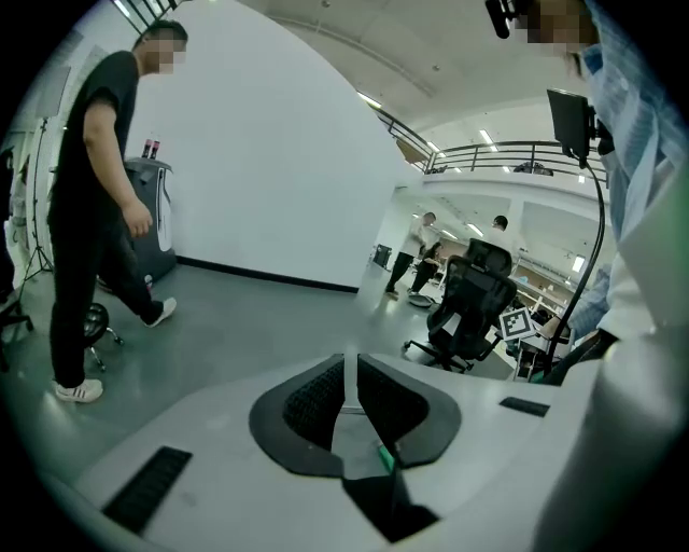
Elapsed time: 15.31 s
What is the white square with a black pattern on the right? A fiducial marker
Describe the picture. A fisheye view past a gripper shows a bright indoor workspace with several people, a large white wall, an office chair and an upper level with railings.
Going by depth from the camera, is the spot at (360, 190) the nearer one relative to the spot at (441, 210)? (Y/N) Y.
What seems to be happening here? People moving about and working indoors
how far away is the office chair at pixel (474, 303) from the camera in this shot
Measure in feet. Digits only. 2.9
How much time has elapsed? The elapsed time is 15.31 s.
